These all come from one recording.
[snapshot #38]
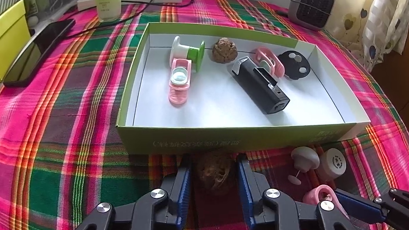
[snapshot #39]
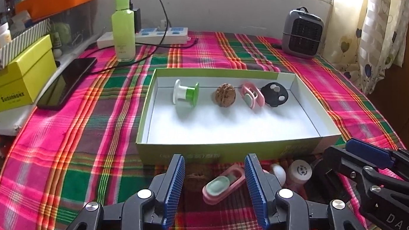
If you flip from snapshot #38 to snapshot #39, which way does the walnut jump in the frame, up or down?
Down.
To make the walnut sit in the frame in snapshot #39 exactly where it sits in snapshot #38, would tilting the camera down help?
Yes.
